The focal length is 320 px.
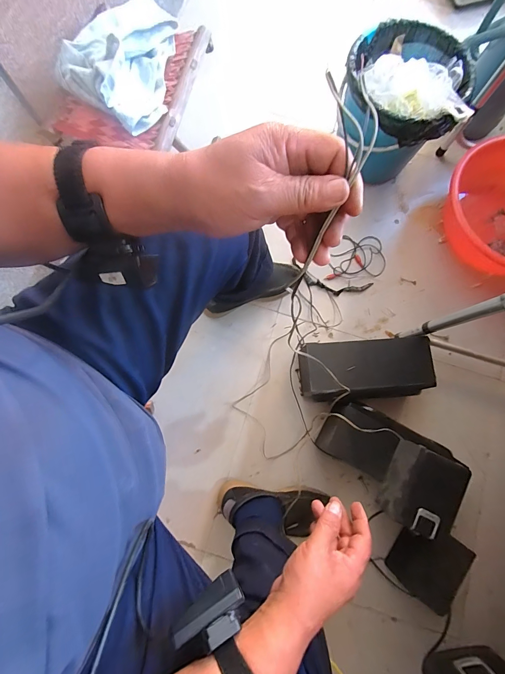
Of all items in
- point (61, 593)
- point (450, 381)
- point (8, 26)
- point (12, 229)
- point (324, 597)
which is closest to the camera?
point (61, 593)

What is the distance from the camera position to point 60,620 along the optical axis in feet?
0.616

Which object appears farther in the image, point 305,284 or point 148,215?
point 305,284

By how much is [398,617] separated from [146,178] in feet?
3.369

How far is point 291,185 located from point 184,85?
564 mm

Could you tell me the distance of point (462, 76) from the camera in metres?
0.688

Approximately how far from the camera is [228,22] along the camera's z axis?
3.826ft

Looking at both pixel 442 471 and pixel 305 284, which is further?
pixel 305 284

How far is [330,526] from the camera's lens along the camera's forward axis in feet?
1.147

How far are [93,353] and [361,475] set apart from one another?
0.679 meters

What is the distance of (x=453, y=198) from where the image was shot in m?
0.825

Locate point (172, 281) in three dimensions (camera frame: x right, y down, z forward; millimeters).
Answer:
(-94, -66, 371)

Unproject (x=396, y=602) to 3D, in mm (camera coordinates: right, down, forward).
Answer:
(349, 642, 762)

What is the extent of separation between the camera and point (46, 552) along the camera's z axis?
187 mm

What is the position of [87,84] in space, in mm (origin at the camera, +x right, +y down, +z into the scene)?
(-294, -452, 564)

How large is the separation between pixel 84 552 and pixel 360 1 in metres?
1.572

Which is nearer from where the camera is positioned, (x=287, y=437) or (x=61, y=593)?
(x=61, y=593)

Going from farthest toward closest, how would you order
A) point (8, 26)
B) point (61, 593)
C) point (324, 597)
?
point (8, 26)
point (324, 597)
point (61, 593)

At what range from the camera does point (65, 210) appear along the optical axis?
24.0cm

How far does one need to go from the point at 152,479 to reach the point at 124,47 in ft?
2.423

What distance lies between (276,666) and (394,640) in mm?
694

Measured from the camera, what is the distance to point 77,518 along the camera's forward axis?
20.9 centimetres

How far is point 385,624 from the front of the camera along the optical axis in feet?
2.474
